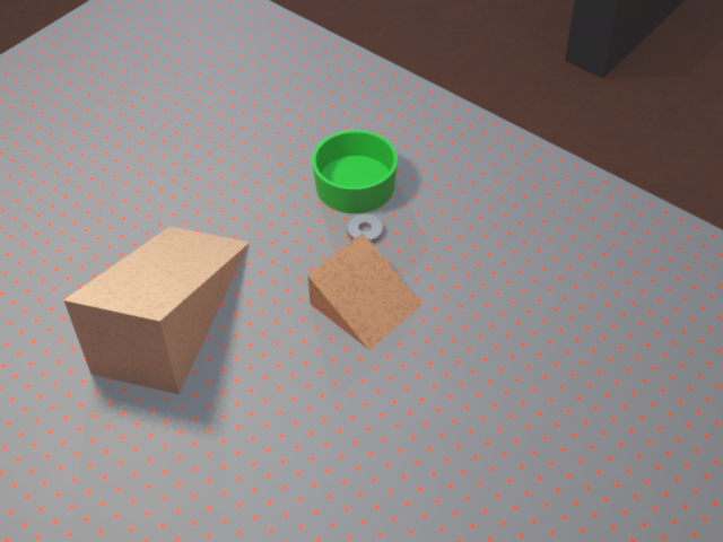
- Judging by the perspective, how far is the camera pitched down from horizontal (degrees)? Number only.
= 50
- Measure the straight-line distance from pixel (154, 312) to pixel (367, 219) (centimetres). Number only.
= 27.0
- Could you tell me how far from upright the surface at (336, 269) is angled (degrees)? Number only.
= 61
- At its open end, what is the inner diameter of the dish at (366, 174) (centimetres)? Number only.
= 7.9
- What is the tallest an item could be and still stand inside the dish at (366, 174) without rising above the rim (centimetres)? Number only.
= 3.1
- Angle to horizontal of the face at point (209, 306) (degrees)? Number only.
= 90
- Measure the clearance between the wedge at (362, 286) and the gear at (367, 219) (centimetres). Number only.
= 2.1
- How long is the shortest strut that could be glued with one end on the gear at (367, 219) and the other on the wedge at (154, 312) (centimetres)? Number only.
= 9.6
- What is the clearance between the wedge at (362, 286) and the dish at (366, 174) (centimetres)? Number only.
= 6.2
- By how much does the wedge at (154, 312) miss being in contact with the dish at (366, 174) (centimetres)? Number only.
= 8.9
